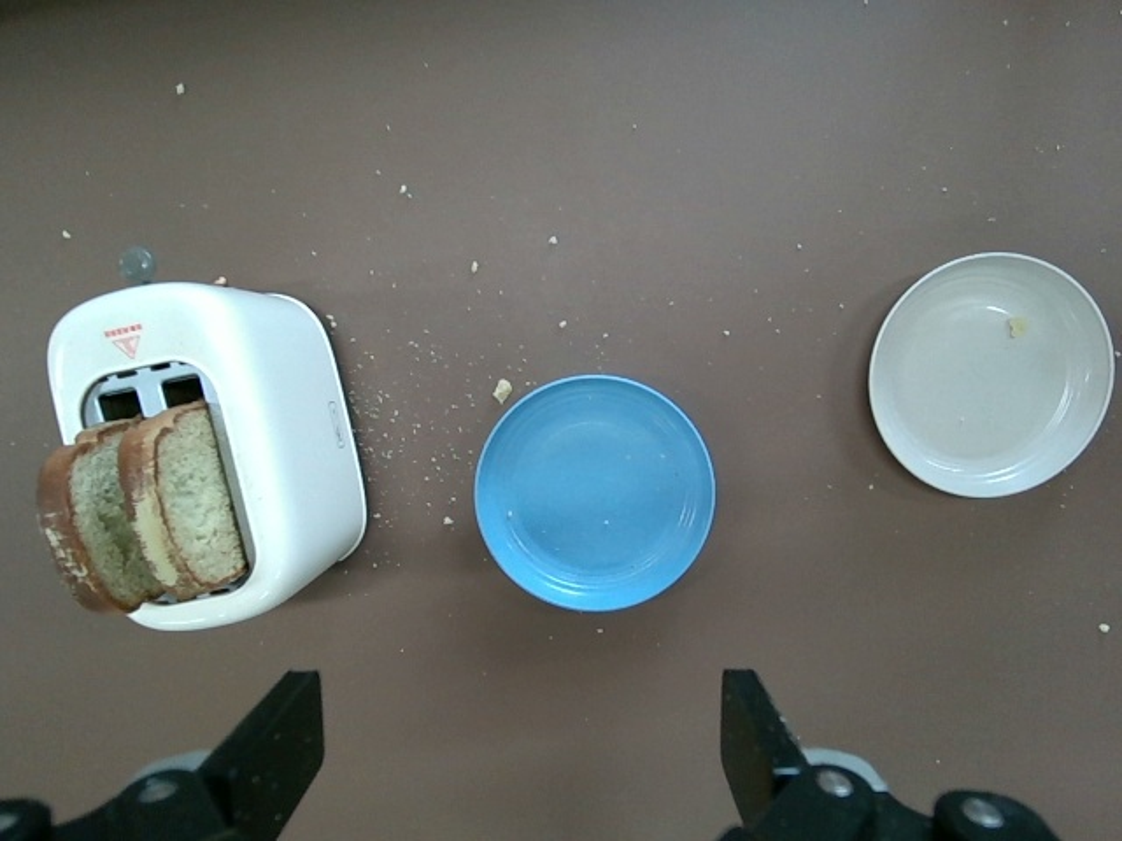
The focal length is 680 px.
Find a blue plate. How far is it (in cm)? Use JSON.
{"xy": [593, 477], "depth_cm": 57.9}
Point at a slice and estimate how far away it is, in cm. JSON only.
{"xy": [169, 463], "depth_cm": 37.1}
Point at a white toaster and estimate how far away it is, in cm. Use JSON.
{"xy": [134, 351], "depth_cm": 41.5}
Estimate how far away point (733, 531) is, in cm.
58.7
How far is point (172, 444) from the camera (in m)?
0.379
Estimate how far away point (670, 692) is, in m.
0.604
